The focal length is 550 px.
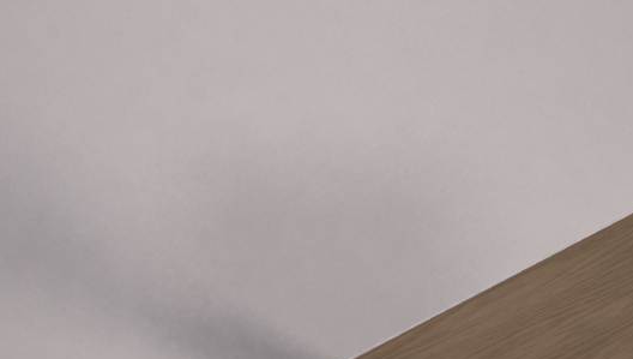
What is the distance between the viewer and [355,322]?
0.407 ft

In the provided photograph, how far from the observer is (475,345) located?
1021mm

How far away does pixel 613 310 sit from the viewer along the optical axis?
3.371 ft

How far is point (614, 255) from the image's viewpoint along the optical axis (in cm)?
99.7

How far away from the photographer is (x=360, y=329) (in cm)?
12.5

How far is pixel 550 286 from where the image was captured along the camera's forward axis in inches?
39.45

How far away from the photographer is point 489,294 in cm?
99.5

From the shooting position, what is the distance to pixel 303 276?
0.393 feet

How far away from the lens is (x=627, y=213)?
0.404 feet
